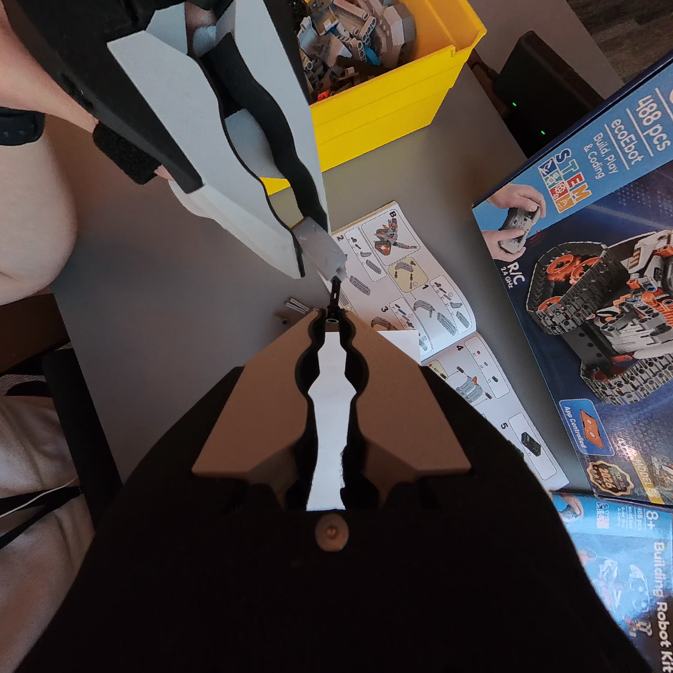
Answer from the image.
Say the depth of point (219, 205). Its depth is about 4.4 inches.
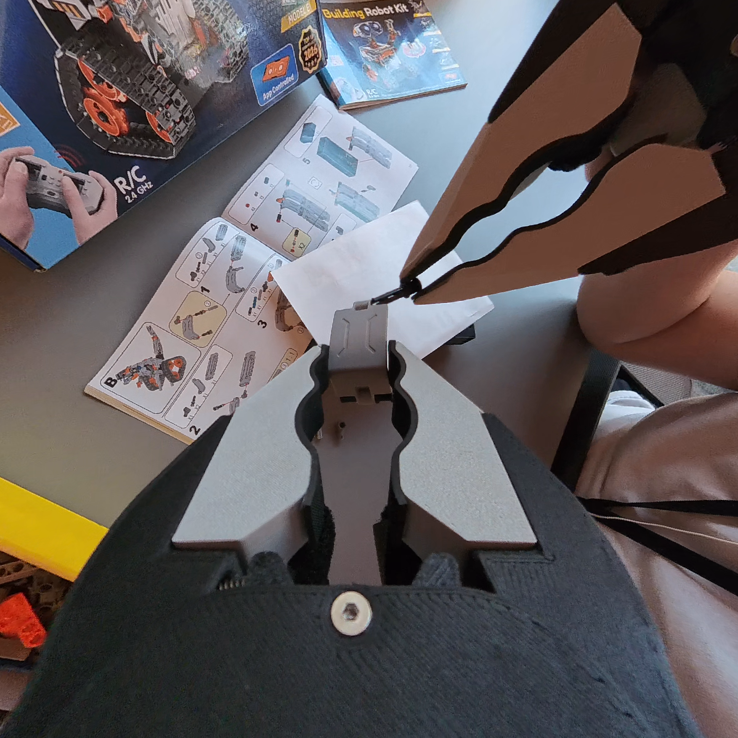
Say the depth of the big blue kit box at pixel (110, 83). Its depth is about 8.5 inches.
